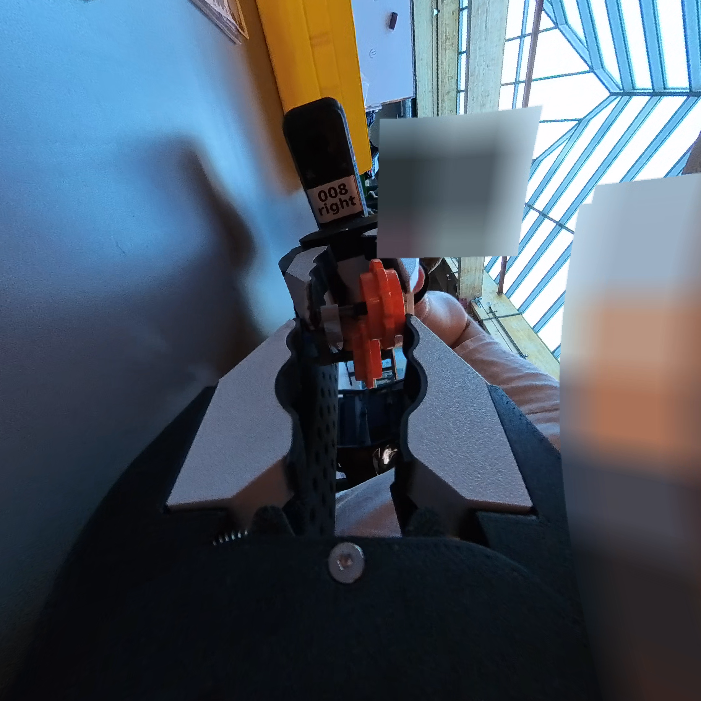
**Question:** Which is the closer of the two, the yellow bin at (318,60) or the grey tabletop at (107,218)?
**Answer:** the grey tabletop

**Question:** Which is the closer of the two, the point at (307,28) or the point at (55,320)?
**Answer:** the point at (55,320)

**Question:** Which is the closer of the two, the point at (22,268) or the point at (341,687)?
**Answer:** the point at (341,687)

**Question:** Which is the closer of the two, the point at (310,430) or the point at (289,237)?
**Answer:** the point at (310,430)

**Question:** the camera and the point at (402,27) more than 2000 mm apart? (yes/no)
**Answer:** yes

